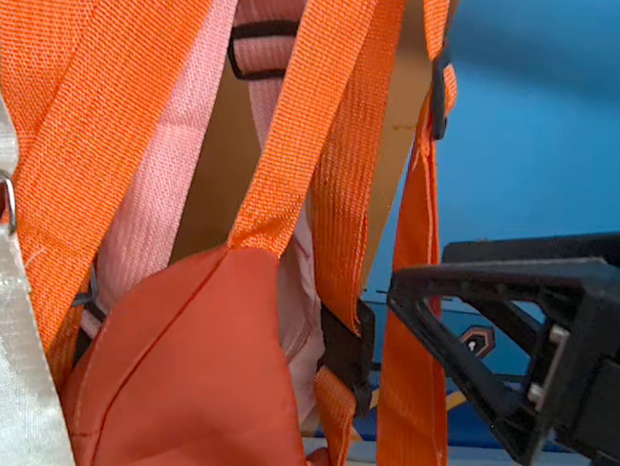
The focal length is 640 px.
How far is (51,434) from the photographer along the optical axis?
24.6 cm

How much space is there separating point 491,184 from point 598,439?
38.3cm

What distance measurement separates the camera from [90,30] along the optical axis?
232 mm

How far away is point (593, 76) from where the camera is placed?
548 mm

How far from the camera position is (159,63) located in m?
0.244

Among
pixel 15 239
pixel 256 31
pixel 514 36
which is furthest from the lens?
pixel 514 36

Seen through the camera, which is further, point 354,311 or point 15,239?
point 354,311

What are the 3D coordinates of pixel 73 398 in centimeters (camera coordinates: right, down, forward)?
(-10.1, 6.6, 26.0)

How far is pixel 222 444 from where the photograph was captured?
0.263 m

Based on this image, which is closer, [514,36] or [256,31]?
[256,31]

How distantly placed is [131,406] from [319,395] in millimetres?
138

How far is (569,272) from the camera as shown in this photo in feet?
0.699

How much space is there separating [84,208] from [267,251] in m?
0.074

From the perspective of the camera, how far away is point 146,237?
0.924 feet

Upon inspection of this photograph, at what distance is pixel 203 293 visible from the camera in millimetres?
250

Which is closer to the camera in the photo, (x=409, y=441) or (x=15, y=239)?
(x=15, y=239)

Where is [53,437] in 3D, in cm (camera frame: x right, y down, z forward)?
(-10.5, 7.8, 24.6)

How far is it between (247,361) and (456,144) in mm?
338

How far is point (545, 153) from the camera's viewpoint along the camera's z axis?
0.568m

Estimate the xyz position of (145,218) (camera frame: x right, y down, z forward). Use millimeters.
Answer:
(-73, -4, 279)

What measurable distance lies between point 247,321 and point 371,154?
0.089 m

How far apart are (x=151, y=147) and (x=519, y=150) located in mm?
377

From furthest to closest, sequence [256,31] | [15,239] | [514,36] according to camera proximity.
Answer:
[514,36], [256,31], [15,239]
